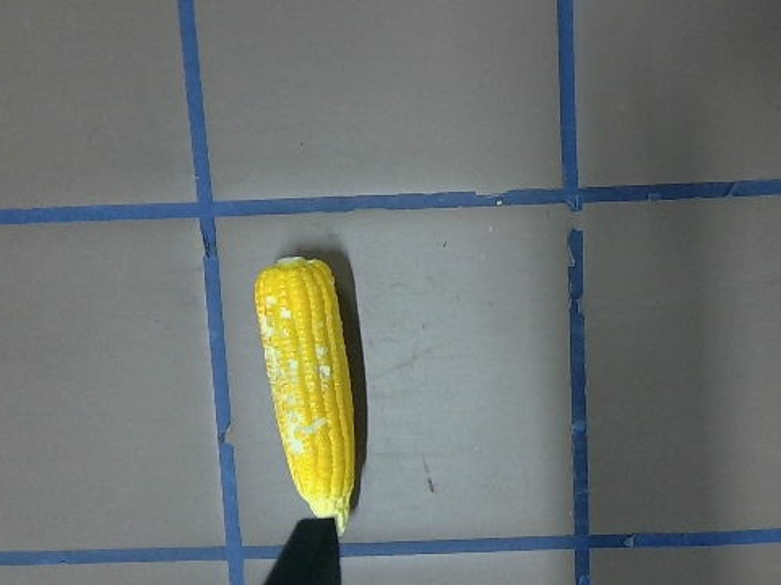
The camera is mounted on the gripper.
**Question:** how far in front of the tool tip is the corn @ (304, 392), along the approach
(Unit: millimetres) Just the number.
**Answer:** 295

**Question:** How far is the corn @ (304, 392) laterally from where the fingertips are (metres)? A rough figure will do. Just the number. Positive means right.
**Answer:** -0.14

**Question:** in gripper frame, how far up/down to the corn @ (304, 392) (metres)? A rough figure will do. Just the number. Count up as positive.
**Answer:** -0.06

